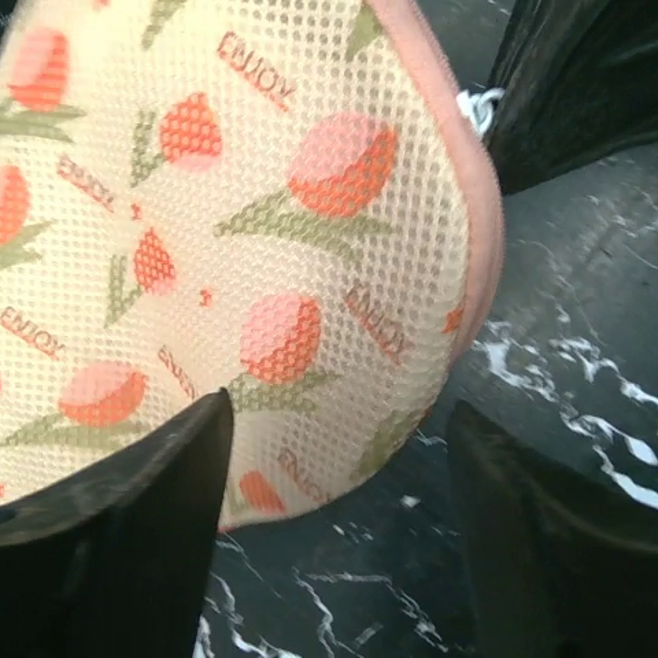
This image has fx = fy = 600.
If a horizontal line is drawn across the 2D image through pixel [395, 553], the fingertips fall above it.
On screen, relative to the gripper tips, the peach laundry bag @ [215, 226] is higher.
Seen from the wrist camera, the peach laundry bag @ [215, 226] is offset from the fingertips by 3.1cm left.
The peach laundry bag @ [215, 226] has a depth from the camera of 15.2cm.
